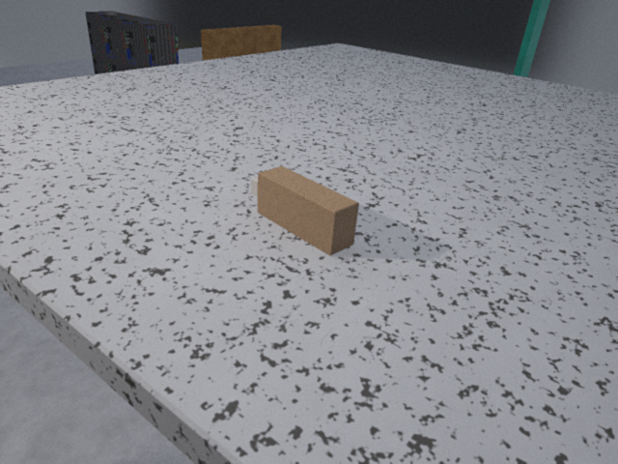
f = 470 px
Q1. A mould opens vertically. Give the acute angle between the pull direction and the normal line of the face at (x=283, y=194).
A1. 90 deg

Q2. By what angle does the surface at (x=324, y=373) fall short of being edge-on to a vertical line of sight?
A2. 90 deg

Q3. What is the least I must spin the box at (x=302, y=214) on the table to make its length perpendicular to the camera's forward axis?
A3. 46 deg

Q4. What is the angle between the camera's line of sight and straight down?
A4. 60 deg

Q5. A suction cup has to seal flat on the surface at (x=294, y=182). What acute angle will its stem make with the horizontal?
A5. 90 deg

